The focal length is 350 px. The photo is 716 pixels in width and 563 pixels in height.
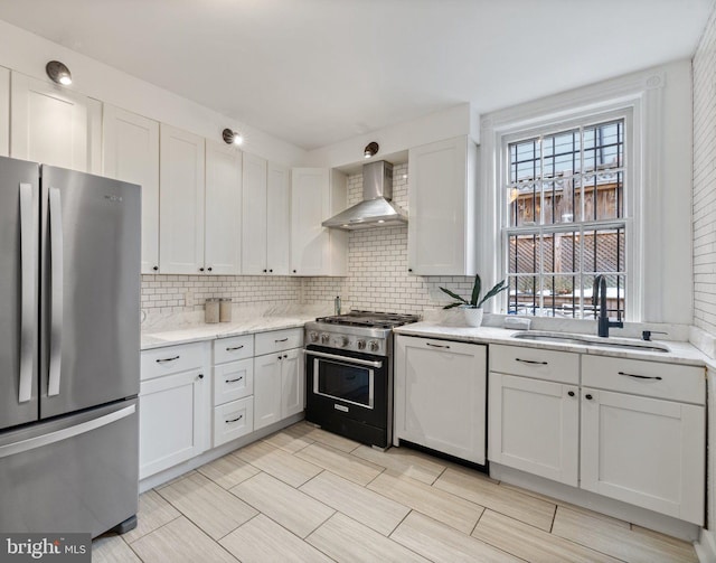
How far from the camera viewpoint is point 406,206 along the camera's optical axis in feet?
12.1

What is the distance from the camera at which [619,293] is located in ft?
8.87

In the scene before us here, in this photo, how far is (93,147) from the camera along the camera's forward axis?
2.32 m

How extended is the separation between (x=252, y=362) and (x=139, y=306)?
3.63 feet

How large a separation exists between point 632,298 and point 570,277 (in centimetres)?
44

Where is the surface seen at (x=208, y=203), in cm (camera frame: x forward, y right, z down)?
(299, -126, -66)

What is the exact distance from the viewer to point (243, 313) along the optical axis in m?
3.62

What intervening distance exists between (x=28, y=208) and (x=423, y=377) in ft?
8.29

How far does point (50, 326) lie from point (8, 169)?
70 centimetres

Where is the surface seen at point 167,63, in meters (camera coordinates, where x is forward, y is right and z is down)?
(2.42, -1.30, -1.49)

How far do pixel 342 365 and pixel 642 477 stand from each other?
207 centimetres

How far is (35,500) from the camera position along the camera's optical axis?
1575mm

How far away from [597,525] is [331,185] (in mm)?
3468

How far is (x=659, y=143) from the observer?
2.43m

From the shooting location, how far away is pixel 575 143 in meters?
2.90

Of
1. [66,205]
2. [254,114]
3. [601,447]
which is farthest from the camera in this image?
[254,114]

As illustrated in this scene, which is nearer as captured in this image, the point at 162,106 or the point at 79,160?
the point at 79,160

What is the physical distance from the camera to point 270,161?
3566 mm

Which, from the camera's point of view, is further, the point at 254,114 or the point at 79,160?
the point at 254,114

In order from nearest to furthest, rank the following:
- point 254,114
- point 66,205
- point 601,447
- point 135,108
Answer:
point 66,205 < point 601,447 < point 135,108 < point 254,114

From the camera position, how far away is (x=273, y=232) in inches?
141

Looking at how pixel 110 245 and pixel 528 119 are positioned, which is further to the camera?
pixel 528 119

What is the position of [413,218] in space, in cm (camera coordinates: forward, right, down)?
(326, 51, -58)
